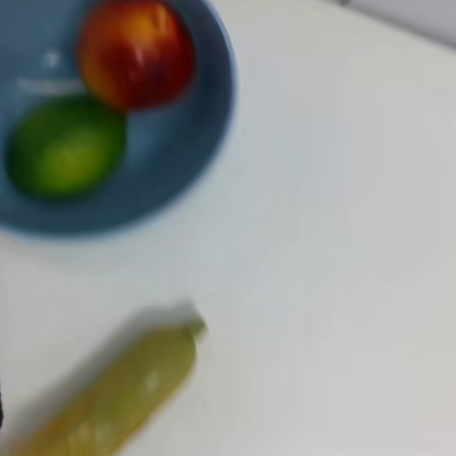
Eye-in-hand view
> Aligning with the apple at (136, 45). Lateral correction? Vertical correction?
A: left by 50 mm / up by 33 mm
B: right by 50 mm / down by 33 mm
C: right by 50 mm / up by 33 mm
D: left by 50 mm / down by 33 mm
A
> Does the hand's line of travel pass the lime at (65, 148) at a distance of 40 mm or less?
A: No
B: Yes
A
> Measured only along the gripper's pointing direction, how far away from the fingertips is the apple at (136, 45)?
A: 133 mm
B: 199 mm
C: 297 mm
C
